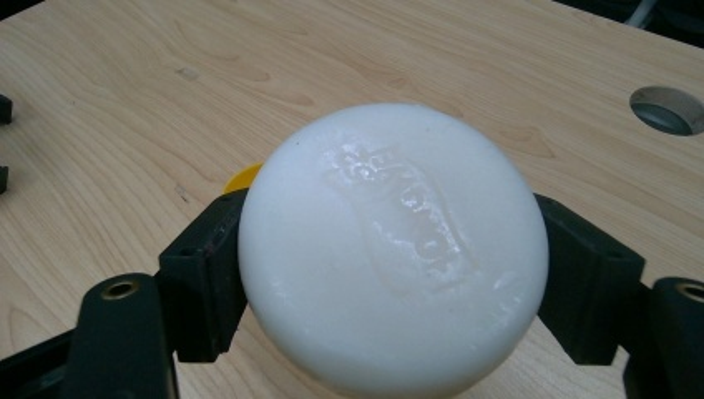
depth to the spot at (367, 152) (centimeters) = 7.0
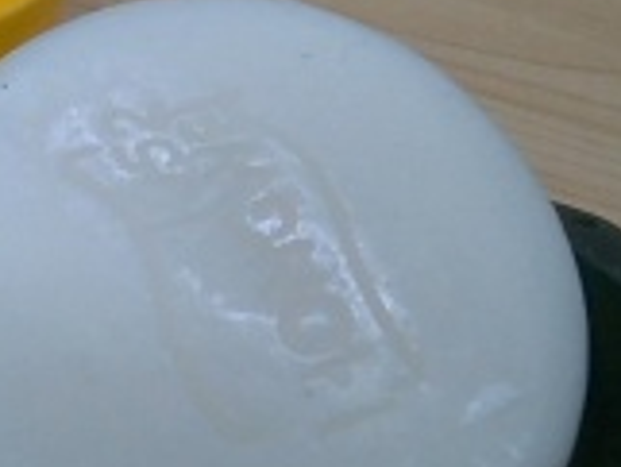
depth to the spot at (391, 310) (centimeters) = 6.4
